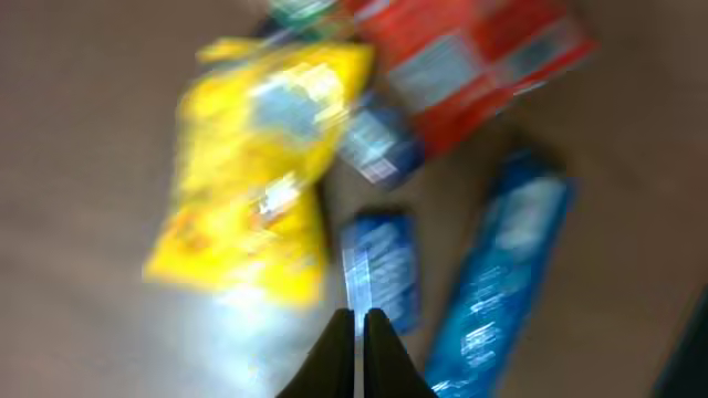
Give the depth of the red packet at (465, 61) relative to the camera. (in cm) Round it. 21 cm
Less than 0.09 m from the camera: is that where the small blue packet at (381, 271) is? no
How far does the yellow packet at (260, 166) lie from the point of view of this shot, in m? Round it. 0.20 m
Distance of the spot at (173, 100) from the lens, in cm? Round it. 25 cm
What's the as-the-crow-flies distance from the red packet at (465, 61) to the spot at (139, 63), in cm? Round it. 22 cm
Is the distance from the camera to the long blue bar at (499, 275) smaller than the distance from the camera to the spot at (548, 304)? yes
